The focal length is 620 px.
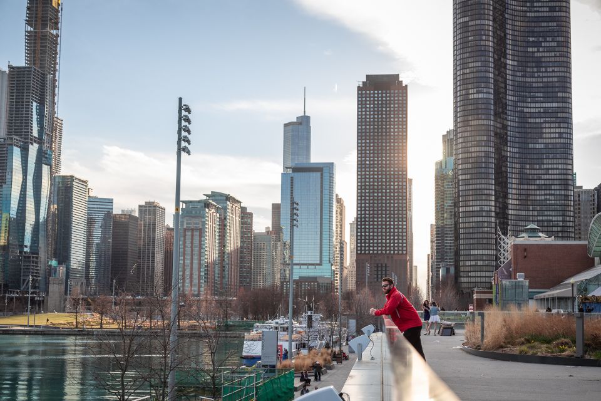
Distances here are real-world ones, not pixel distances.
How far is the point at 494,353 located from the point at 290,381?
47.4 feet

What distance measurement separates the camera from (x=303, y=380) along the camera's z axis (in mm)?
40000

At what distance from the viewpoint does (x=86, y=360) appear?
72.2 metres

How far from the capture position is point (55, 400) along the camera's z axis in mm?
47125

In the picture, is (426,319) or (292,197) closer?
(426,319)

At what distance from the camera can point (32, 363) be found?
229ft

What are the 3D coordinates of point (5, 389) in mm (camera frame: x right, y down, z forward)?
(-24590, 15724, 51719)

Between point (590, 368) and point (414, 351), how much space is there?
1812 centimetres

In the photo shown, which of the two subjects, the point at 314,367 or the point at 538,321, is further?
the point at 314,367

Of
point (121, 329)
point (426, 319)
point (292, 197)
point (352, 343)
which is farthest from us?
point (292, 197)

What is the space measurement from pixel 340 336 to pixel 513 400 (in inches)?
1905

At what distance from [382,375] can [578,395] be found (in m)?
9.51

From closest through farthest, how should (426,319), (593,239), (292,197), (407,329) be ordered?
(407,329) < (426,319) < (292,197) < (593,239)

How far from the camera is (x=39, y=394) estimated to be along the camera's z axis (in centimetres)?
4953

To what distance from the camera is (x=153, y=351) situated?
74.4 metres

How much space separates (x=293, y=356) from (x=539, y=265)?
106 ft

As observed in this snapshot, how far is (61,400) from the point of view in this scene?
47156mm

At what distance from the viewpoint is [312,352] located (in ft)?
203

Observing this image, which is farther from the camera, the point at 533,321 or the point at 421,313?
the point at 421,313

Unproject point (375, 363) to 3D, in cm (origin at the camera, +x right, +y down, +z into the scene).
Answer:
(113, 244, 931)

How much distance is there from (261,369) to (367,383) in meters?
28.0

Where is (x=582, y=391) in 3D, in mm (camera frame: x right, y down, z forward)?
(6729, 4548, 14812)

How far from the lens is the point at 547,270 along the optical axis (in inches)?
2948
